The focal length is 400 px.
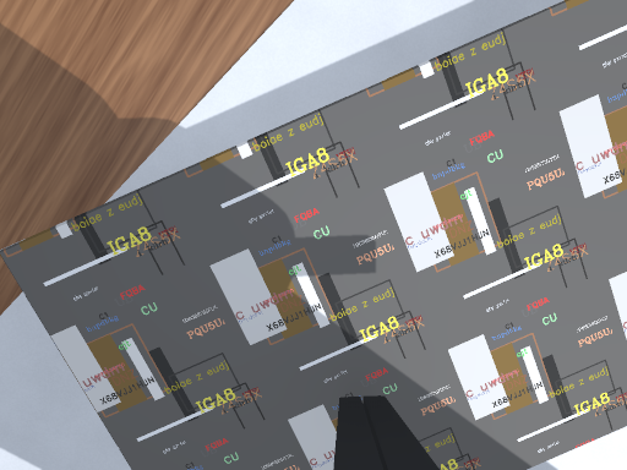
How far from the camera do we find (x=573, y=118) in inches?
4.89

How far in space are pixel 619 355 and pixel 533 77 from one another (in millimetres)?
101

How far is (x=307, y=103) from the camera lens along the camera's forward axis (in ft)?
0.464

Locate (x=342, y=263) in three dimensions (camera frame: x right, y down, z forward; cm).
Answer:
(0.9, 0.9, 12.7)

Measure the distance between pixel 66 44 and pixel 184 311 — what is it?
0.099 metres

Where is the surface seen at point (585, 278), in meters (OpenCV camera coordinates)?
(0.092, 0.015, 0.134)

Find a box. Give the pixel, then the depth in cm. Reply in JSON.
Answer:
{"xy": [371, 268], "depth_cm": 12.8}

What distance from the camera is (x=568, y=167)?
0.127m

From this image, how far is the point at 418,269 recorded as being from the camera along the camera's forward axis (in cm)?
12.9

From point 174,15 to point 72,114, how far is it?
49 millimetres

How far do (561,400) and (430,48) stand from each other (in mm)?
134

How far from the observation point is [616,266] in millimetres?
134

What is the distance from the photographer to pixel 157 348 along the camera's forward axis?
0.128 metres

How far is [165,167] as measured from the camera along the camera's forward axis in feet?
0.465

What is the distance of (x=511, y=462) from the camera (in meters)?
0.144

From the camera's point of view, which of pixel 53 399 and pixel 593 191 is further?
pixel 53 399
